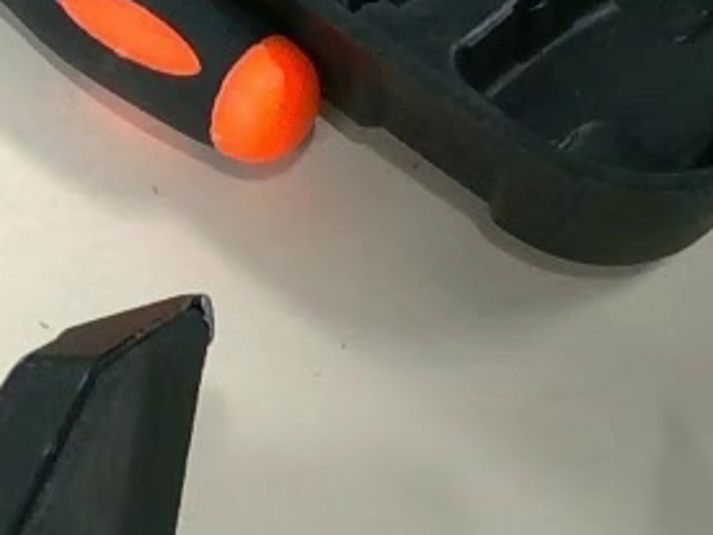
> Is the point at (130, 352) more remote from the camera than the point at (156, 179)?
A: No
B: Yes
A: No
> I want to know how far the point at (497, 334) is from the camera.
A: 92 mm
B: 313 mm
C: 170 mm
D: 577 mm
C: 170 mm
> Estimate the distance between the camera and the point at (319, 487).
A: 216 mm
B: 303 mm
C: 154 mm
C: 154 mm
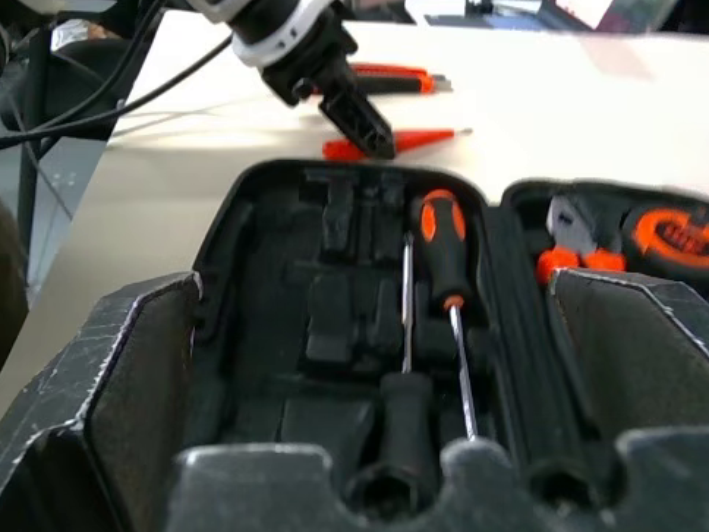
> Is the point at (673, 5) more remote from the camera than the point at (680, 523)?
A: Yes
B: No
A: Yes
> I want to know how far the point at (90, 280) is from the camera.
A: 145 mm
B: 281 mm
B: 281 mm
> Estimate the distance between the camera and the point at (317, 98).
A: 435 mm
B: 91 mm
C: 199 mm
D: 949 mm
A: 435 mm
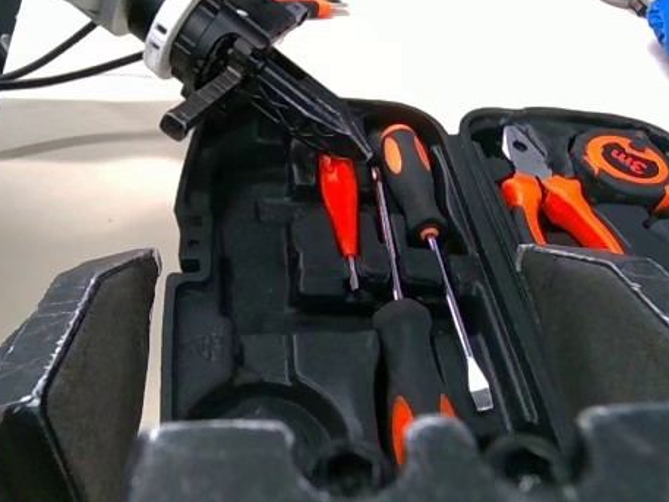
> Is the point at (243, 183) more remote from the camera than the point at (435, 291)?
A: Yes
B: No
A: Yes
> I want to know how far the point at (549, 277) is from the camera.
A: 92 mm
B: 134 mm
A: 92 mm
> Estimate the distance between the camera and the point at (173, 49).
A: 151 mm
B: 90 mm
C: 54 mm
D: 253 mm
D: 253 mm
